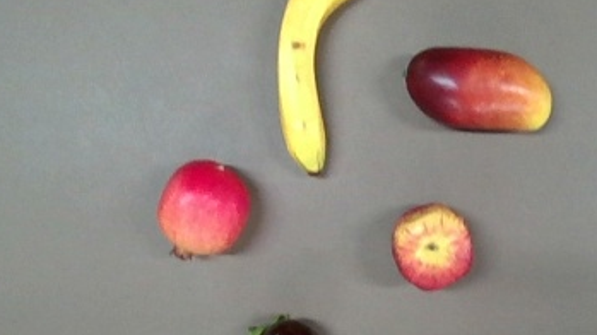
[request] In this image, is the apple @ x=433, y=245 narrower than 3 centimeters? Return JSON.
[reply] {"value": false}
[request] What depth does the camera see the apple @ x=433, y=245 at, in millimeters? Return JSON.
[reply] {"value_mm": 533}
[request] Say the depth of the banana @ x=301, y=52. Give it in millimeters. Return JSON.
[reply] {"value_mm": 544}
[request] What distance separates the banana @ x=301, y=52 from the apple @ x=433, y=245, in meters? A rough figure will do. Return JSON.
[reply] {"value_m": 0.19}
